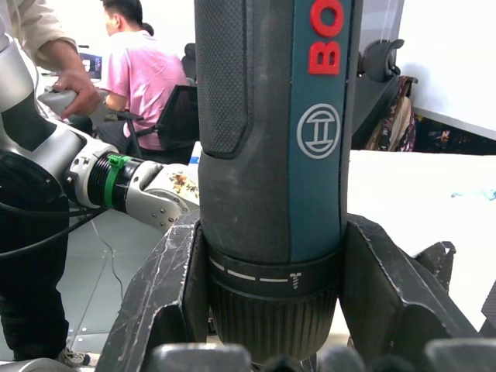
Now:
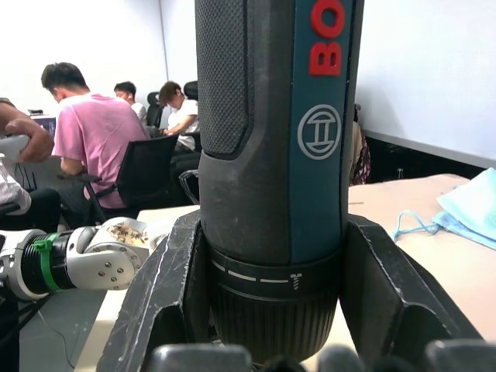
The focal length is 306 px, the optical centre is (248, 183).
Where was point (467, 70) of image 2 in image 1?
out of view
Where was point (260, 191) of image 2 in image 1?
moved
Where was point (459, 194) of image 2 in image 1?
out of view
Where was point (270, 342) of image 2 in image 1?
on the gripper
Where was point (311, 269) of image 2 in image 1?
on the gripper
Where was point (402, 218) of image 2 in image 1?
[457, 184]
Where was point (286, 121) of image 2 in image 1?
moved
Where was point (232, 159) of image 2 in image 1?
moved
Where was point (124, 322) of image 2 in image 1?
on the gripper
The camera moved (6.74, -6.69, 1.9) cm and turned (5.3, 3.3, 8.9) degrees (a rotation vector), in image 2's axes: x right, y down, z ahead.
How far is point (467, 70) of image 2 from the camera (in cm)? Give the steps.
In image 1: out of view, so can't triangulate
Depth by eye ≈ 79.5 cm
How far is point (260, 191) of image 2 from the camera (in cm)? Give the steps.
In image 1: it moved, so can't triangulate
Depth by eye ≈ 6.3 cm
